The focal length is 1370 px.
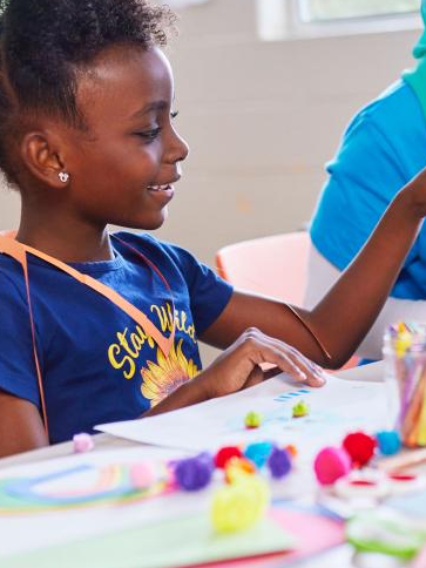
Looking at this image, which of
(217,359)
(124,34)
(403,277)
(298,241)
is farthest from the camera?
(298,241)

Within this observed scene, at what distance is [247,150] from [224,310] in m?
2.39

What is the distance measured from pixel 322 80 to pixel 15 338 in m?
2.57

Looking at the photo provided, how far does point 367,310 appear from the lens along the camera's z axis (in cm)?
145

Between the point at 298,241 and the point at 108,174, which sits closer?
the point at 108,174

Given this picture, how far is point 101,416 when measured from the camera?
4.28 ft

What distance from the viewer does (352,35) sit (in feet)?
11.8

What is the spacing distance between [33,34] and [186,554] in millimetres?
788

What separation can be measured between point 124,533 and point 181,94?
10.9 feet

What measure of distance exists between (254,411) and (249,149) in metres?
2.87

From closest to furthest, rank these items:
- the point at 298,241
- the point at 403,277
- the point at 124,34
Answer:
the point at 124,34 → the point at 403,277 → the point at 298,241

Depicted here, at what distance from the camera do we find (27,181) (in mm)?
1418

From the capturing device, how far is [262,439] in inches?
39.2

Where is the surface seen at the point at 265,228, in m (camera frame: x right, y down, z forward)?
(0.15, -0.16, 3.87)

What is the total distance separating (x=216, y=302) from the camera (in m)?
1.54

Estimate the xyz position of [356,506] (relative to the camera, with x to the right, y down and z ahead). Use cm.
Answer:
(8, 13, 82)

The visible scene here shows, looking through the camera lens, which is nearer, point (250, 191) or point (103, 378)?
point (103, 378)

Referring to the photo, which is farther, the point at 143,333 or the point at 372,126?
the point at 372,126

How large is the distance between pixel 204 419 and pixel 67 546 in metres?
0.33

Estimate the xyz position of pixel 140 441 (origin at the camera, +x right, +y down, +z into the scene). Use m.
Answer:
(-0.05, 0.12, 1.02)

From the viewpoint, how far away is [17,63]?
55.5 inches

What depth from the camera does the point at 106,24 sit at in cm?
141

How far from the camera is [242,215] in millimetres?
3924
